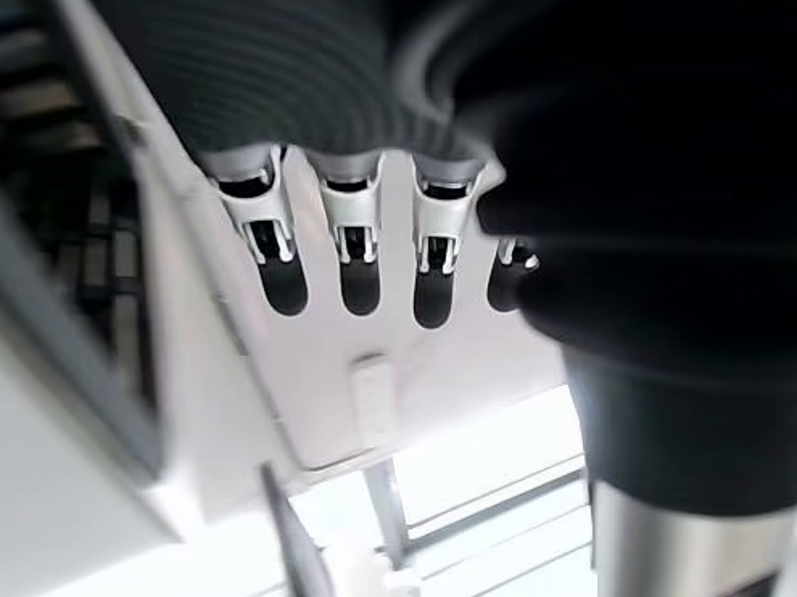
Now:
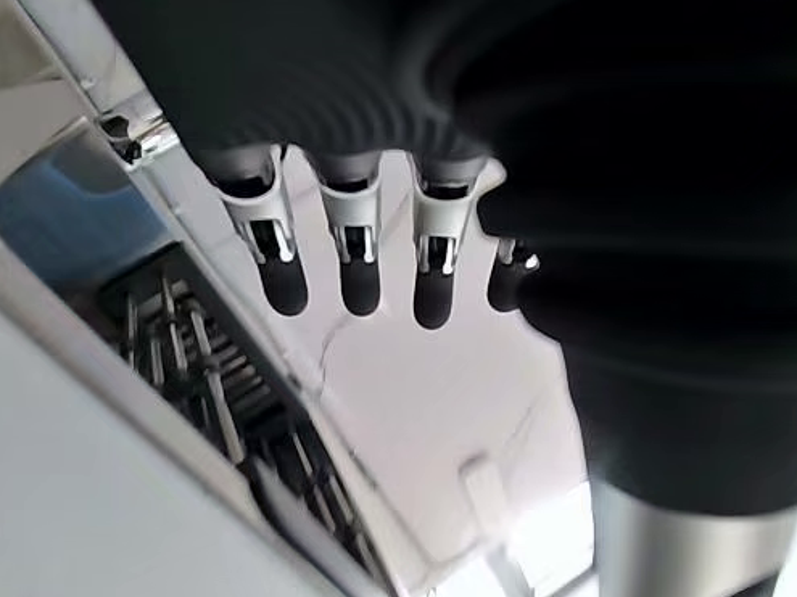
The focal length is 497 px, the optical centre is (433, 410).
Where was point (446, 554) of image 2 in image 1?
[319, 459]
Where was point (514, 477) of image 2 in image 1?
[410, 389]
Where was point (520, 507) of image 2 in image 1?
[411, 426]
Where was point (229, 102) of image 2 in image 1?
on the gripper
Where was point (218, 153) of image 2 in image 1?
on the gripper
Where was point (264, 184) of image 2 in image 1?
on the gripper
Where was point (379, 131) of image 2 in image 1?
on the gripper
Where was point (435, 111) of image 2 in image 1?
on the gripper
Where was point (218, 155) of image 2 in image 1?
on the gripper
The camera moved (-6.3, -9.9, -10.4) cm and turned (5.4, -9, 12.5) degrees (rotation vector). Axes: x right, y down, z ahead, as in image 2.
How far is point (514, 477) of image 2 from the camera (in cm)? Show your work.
In image 1: (410, 389)
Lens distortion: small
Without the rotation = (410, 389) rotated by (-5.4, 9, -12.5) degrees = (489, 433)
Shift in y = 433 − 477 = -44 px
Pixels from centre = 433 − 410 = 23 px
Depth = (focal length × move down − pixels from centre × move ahead) ÷ shift = (497 × (-9.9) − 23 × (-10.4)) ÷ (-44) = (-4920.3 − (-239.2)) ÷ (-44) = -4681.1 ÷ (-44) = 106.4 cm
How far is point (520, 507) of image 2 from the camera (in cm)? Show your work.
In image 1: (411, 426)
Lens distortion: small
Without the rotation = (411, 426) rotated by (-5.4, 9, -12.5) degrees = (498, 469)
Shift in y = 469 − 507 = -38 px
Pixels from centre = 469 − 410 = 59 px
Depth = (focal length × move down − pixels from centre × move ahead) ÷ shift = (497 × (-9.9) − 59 × (-10.4)) ÷ (-38) = (-4920.3 − (-613.6)) ÷ (-38) = -4306.7 ÷ (-38) = 113.3 cm
